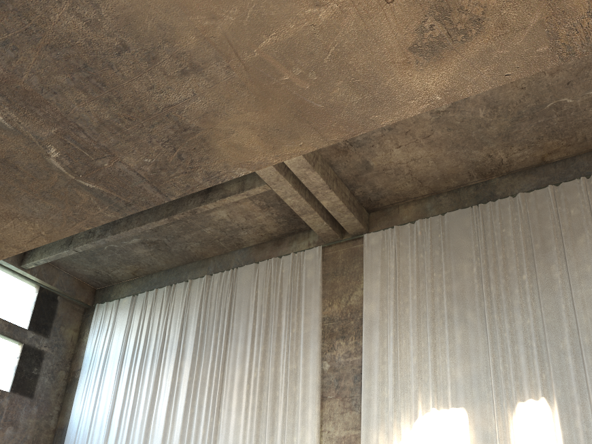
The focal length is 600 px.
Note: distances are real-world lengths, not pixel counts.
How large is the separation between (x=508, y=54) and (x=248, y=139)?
163 cm

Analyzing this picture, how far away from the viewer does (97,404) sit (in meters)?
15.4

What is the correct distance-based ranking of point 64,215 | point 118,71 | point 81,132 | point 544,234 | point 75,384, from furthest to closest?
point 75,384 → point 544,234 → point 64,215 → point 81,132 → point 118,71

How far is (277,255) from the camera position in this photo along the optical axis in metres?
15.0

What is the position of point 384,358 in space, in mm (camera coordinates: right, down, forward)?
(1792, 2750, 11810)

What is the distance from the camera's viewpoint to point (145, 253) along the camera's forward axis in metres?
16.3

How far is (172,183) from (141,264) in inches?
511

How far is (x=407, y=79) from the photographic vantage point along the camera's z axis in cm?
349

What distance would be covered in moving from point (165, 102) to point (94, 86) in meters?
0.41

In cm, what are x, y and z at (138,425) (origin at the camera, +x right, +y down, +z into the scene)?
(-389, 501, 1430)

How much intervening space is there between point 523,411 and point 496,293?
7.59 ft

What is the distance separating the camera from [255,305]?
14.3 m

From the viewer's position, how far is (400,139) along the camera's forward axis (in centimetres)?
1203

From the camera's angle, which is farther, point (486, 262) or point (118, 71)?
point (486, 262)

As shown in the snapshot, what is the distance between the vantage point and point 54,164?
14.1 ft

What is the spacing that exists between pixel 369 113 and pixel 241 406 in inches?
415

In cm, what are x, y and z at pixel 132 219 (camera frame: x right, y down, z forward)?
(-393, -4, 1452)

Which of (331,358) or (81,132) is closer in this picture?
(81,132)

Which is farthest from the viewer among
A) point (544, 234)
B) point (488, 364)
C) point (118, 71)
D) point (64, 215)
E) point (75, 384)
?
point (75, 384)

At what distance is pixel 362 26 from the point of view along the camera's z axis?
321cm

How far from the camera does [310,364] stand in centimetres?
1262

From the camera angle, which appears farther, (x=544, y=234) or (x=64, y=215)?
(x=544, y=234)

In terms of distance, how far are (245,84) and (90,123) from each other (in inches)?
43.0
